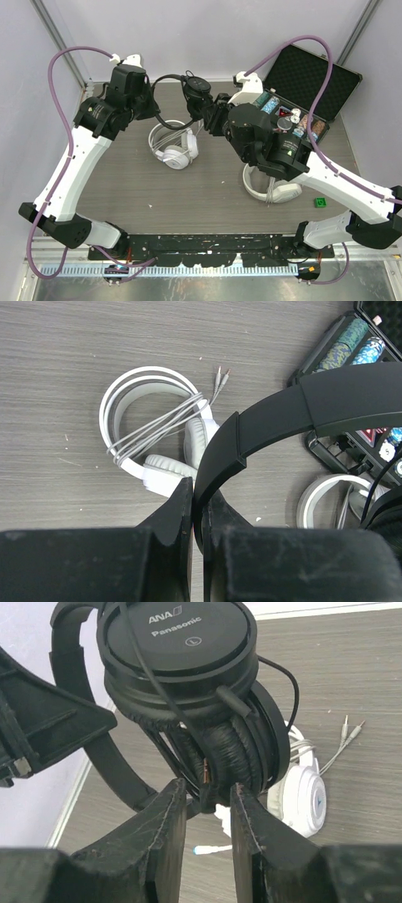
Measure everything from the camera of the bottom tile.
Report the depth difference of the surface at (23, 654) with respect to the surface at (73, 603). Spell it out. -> fifty-one centimetres
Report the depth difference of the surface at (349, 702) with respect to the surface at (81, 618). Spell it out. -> thirty-five centimetres
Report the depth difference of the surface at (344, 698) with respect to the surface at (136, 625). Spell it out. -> forty-two centimetres
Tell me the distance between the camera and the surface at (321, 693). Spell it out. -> sixty centimetres
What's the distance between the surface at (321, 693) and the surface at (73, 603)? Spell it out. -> forty-eight centimetres
